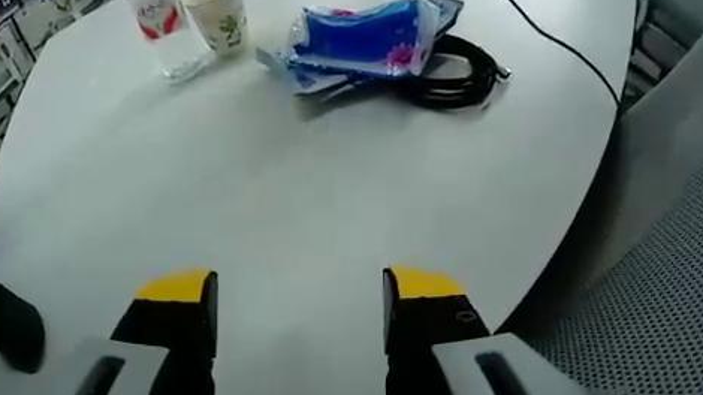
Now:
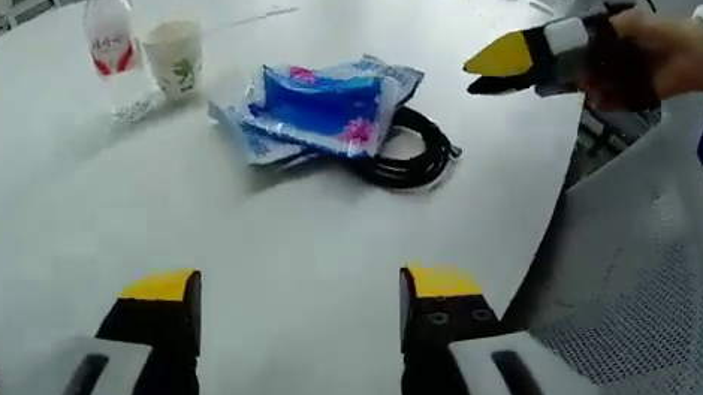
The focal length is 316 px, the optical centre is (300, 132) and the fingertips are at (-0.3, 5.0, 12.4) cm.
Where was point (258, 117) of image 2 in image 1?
[302, 55]
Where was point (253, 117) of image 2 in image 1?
[298, 56]
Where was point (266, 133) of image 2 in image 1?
[312, 67]
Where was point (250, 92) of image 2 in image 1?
[294, 33]
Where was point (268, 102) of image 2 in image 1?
[311, 41]
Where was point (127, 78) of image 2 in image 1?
[175, 39]
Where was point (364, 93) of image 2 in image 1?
[402, 18]
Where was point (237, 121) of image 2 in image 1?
[283, 62]
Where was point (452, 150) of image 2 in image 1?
[500, 71]
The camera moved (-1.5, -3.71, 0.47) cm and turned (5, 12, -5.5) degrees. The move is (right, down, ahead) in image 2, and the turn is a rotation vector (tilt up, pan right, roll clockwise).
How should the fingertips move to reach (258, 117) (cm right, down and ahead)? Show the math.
In image 1: (302, 55)
Lens distortion: small
Corrected for the turn = (302, 55) rotated by (-5, -12, 5.5) degrees = (242, 80)
Shift in y = 80 − 117 = -37 px
Pixels from centre = 80 − 132 = -52 px
Depth = (focal length × move down − pixels from centre × move ahead) ÷ shift = (316 × (-3.71) − (-52) × 0.47) ÷ (-37) = (-1172.36 − (-24.44)) ÷ (-37) = -1147.92 ÷ (-37) = 31.0 cm
Right of the camera = (x − centre x) × depth ÷ focal length = (258 − 300) × 31.0 ÷ 316 = -4.1 cm
Down from the camera = (y − centre y) × depth ÷ focal length = (117 − 132) × 31.0 ÷ 316 = -1.5 cm
From the fingertips = (right, down, depth) − fingertips = (-4.1, -1.5, 31.0) − (-0.3, 5.0, 12.4) = (-3.8, -6.5, 18.6) cm
Between the fingers? no
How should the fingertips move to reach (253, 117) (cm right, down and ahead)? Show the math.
In image 1: (298, 56)
Lens distortion: small
Corrected for the turn = (298, 56) rotated by (-5, -12, 5.5) degrees = (238, 80)
Shift in y = 80 − 117 = -37 px
Pixels from centre = 80 − 132 = -52 px
Depth = (focal length × move down − pixels from centre × move ahead) ÷ shift = (316 × (-3.71) − (-52) × 0.47) ÷ (-37) = (-1172.36 − (-24.44)) ÷ (-37) = -1147.92 ÷ (-37) = 31.0 cm
Right of the camera = (x − centre x) × depth ÷ focal length = (253 − 300) × 31.0 ÷ 316 = -4.6 cm
Down from the camera = (y − centre y) × depth ÷ focal length = (117 − 132) × 31.0 ÷ 316 = -1.5 cm
From the fingertips = (right, down, depth) − fingertips = (-4.6, -1.5, 31.0) − (-0.3, 5.0, 12.4) = (-4.3, -6.5, 18.6) cm
Between the fingers? no
